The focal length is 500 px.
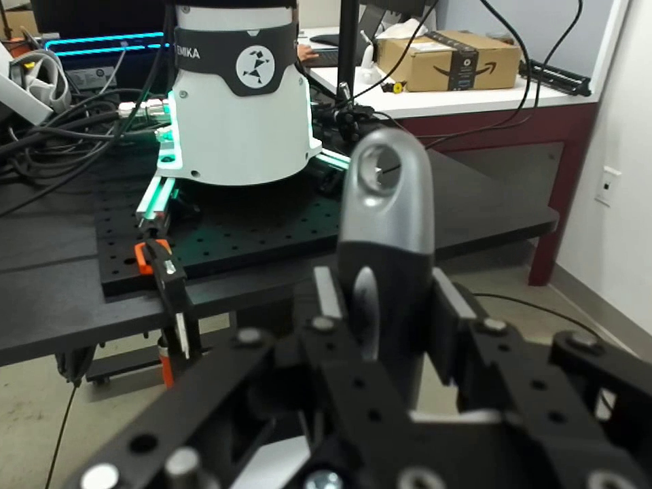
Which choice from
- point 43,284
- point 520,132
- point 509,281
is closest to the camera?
point 43,284

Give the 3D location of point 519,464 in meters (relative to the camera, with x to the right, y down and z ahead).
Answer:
(0.033, 0.038, 0.090)

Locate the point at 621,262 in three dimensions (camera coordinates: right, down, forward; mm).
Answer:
(981, 60, 1760)

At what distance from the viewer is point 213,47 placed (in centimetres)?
42.8

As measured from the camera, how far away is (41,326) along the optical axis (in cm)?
34.6

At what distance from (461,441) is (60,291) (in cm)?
37.4

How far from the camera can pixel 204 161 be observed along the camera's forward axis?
18.74 inches

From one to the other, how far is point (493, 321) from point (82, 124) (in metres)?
0.520

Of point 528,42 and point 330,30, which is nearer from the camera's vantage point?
point 528,42

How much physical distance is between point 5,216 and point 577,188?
6.066ft

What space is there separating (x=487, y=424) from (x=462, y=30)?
7.029ft

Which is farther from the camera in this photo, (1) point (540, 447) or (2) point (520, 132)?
(2) point (520, 132)

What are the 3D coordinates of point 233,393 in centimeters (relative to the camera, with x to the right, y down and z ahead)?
(-1.9, 3.0, 9.8)

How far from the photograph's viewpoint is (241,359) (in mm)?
108

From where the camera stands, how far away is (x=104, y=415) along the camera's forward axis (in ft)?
4.292

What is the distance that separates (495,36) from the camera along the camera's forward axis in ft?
6.415

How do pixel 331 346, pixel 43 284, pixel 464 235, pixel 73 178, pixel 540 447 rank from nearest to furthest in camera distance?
1. pixel 540 447
2. pixel 331 346
3. pixel 43 284
4. pixel 464 235
5. pixel 73 178

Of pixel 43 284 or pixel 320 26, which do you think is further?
pixel 320 26

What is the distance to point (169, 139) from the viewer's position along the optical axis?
1.677ft

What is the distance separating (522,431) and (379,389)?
26 millimetres

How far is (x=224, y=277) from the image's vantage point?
406mm

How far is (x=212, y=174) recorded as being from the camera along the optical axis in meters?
0.477

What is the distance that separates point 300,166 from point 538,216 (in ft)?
0.795
